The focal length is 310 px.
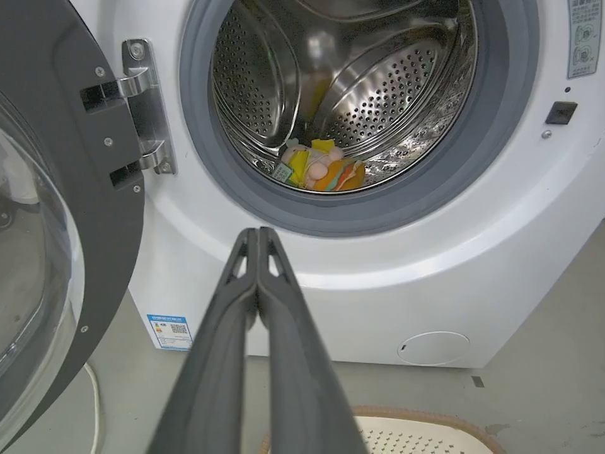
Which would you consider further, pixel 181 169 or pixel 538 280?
pixel 538 280

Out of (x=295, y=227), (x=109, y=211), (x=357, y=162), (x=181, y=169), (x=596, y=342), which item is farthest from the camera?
(x=596, y=342)

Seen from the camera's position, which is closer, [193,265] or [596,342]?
[193,265]

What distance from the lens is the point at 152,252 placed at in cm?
40.4

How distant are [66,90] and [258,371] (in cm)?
52.5

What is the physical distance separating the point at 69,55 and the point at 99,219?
0.139m

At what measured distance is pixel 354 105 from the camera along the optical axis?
26.65 inches

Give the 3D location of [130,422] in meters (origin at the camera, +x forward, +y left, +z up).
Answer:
(0.495, 0.295, -0.338)

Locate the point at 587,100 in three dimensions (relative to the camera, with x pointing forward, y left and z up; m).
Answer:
(0.308, -0.270, 0.120)

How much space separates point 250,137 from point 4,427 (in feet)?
2.095

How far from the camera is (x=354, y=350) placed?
55.5cm

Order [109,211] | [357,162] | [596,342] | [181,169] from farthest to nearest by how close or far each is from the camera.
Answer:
1. [596,342]
2. [357,162]
3. [181,169]
4. [109,211]

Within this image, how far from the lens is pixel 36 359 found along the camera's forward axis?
0.677 feet

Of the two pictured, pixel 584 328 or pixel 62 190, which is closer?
pixel 62 190

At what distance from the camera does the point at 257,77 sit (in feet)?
2.095

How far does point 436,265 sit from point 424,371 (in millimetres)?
290

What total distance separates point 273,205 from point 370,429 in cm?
32.0

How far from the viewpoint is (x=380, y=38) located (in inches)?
23.43

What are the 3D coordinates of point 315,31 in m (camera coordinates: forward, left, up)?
(0.582, -0.023, 0.377)

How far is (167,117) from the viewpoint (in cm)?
31.1

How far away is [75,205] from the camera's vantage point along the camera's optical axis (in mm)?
241

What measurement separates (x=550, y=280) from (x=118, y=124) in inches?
21.60

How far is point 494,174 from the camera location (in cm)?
36.0
